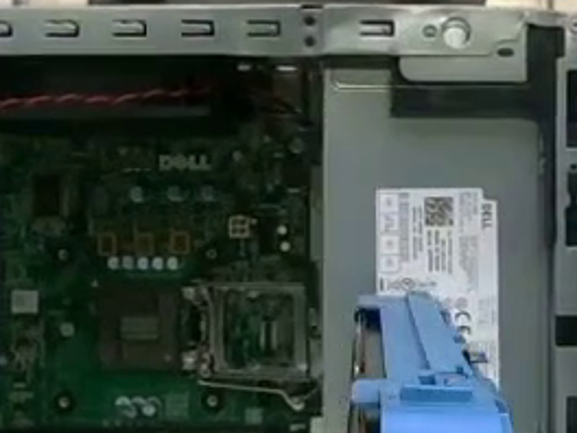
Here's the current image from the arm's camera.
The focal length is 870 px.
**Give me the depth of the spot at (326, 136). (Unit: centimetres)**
30.3

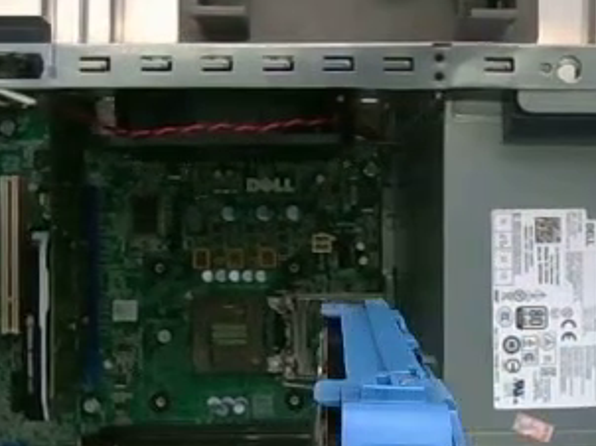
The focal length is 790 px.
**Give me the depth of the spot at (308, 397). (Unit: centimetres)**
44.2

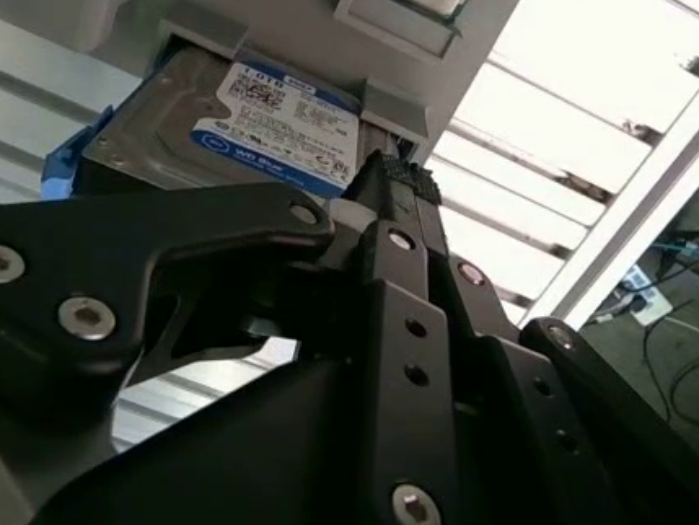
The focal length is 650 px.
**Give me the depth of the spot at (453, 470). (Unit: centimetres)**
7.2

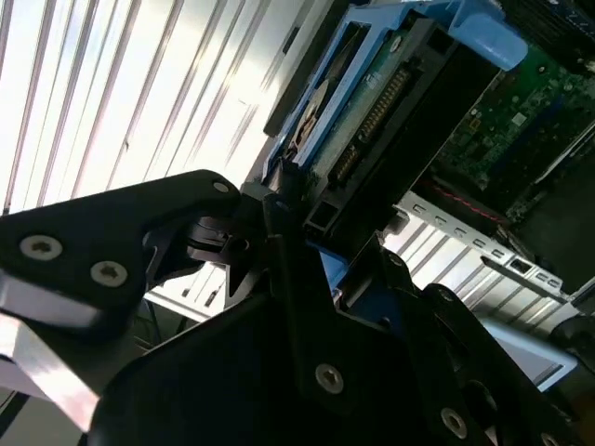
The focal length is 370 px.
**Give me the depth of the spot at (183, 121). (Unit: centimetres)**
45.4

